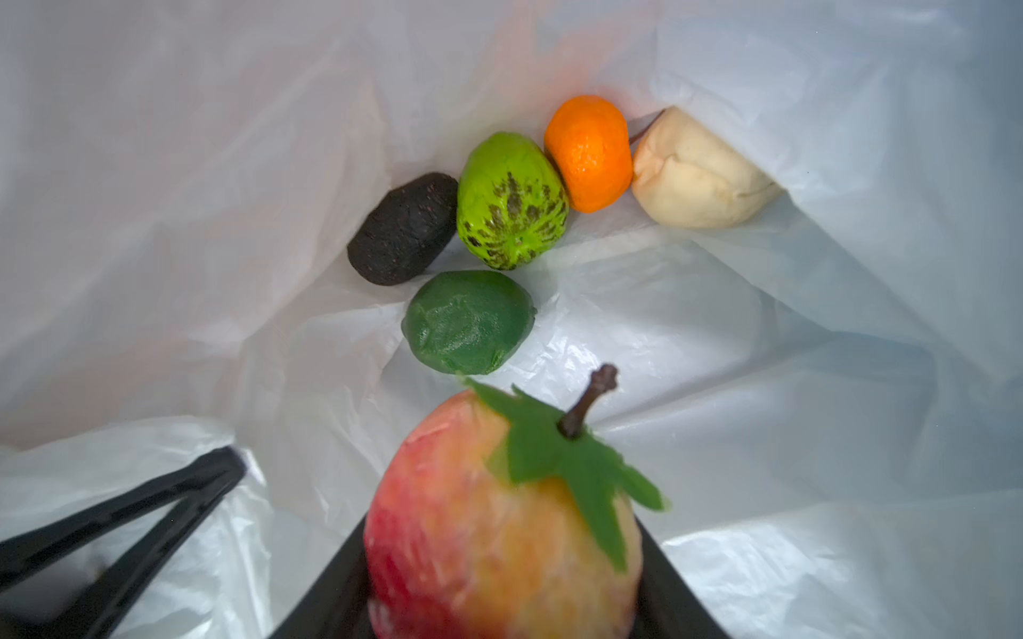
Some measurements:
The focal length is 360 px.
Does the width of the bright green fruit at [513, 203] exceed 40 millimetres?
Answer:
Yes.
Does the width of the dark green fruit at [470, 316] exceed 150 millimetres?
Answer:
No.
Does the width of the orange fruit at [587, 129] exceed 20 millimetres?
Answer:
Yes.
What distance separates the bright green fruit at [513, 203] from the dark green fruit at [470, 316]? Tell me briefly.
Answer:
Estimated: 66 millimetres.
